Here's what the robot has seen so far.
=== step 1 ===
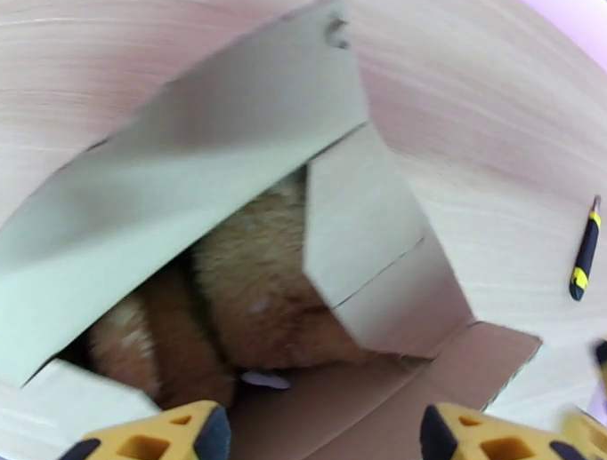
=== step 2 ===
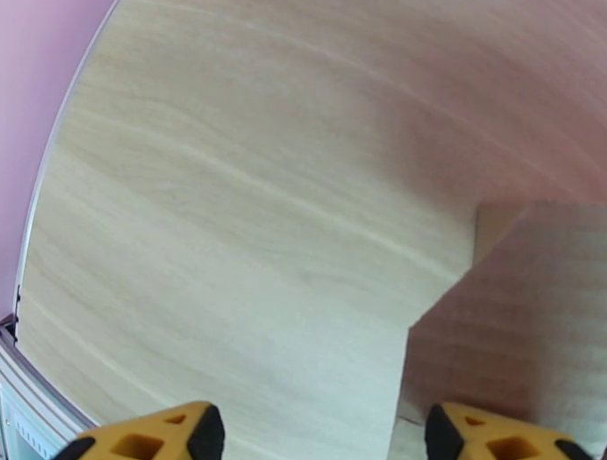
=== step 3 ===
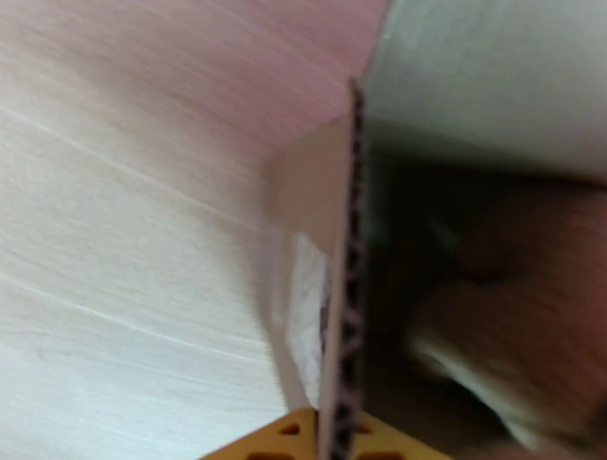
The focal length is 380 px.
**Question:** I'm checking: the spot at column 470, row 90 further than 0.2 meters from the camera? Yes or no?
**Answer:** no

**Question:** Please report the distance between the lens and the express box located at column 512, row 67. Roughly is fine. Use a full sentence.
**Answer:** The camera is separated from the express box located at column 512, row 67 by 0.08 meters.

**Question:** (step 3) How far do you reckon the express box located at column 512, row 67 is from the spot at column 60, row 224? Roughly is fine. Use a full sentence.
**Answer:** The segment joining the express box located at column 512, row 67 and the spot at column 60, row 224 has a length of 0.23 meters.

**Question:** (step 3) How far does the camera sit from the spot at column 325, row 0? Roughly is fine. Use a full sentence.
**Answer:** The spot at column 325, row 0 appears at a camera distance of 0.27 meters.

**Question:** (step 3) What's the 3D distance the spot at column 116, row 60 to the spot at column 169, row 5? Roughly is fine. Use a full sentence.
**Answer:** The distance of the spot at column 116, row 60 from the spot at column 169, row 5 is about 0.05 meters.

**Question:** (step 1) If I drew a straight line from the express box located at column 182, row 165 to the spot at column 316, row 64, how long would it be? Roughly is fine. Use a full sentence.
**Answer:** The express box located at column 182, row 165 and the spot at column 316, row 64 sit about 0.06 meters from each other.

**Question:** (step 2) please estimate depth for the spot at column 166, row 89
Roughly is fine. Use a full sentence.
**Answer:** Along the camera's viewing axis, the spot at column 166, row 89 is 0.24 meters out.

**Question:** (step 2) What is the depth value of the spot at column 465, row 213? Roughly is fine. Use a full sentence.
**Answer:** Along the camera's viewing axis, the spot at column 465, row 213 is 0.21 meters out.

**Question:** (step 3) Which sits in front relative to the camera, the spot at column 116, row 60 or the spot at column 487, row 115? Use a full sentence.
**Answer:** From the camera's viewpoint, the closer of the spot at column 116, row 60 and the spot at column 487, row 115 is the spot at column 487, row 115.

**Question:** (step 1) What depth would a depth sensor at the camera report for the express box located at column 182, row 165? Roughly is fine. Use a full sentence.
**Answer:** From where the picture was taken, the express box located at column 182, row 165 is about 0.13 meters away.

